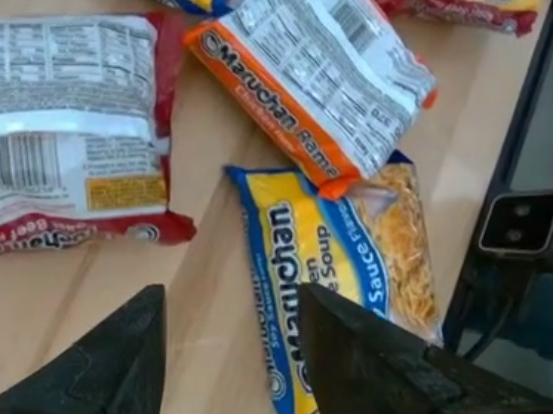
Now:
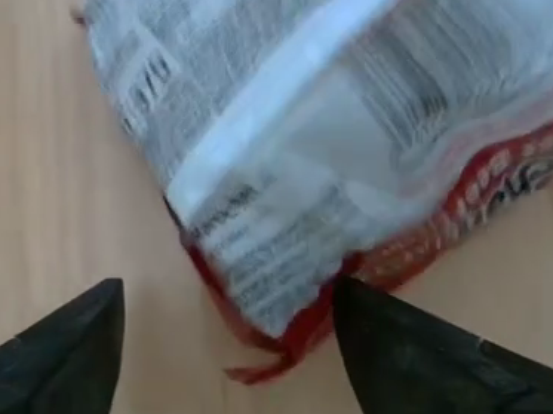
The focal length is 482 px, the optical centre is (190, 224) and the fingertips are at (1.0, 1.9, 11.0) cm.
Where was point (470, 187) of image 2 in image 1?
[21, 227]
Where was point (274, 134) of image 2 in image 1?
out of view
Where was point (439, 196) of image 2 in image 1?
[2, 223]
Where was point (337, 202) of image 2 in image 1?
out of view
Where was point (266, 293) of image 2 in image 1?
out of view
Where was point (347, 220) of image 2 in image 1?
out of view
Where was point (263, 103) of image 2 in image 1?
out of view
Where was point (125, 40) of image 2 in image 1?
out of view
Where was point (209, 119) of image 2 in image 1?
out of view
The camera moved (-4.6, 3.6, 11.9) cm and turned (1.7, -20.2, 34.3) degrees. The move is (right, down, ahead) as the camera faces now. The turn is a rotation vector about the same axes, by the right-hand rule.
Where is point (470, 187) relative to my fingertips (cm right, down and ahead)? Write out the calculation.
In image 1: (21, 227)
Lens distortion: small
Corrected for the turn = (21, 227) rotated by (-1.7, 20.2, -34.3) degrees = (221, 282)
Disparity in x = 221 − 470 = -249 px
Pixels from centre = 221 − 190 = 31 px
Depth = (focal length × move right − pixels from centre × move ahead) ÷ disparity = (482 × (-4.6) − 31 × 11.9) ÷ (-249) = (-2217.2 − 368.9) ÷ (-249) = -2586.1 ÷ (-249) = 10.4 cm
Right of the camera = (x − centre x) × depth ÷ focal length = (470 − 190) × 10.4 ÷ 482 = 6.0 cm
Down from the camera = (y − centre y) × depth ÷ focal length = (187 − 224) × 10.4 ÷ 482 = -0.8 cm
From the fingertips = (right, down, depth) − fingertips = (6.0, -0.8, 10.4) − (1.0, 1.9, 11.0) = (5.0, -2.7, -0.6) cm
Is that point where the fingertips would close? no
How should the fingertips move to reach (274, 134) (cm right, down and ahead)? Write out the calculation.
In image 1: out of view, so can't triangulate
Estimated depth ≈ 9.2 cm
Right of the camera = (x − centre x) × depth ÷ focal length = (274 − 190) × 9.2 ÷ 482 = 1.6 cm
Down from the camera = (y − centre y) × depth ÷ focal length = (134 − 224) × 9.2 ÷ 482 = -1.7 cm
From the fingertips = (right, down, depth) − fingertips = (1.6, -1.7, 9.2) − (1.0, 1.9, 11.0) = (0.6, -3.6, -1.8) cm
Is that point where the fingertips would close? no
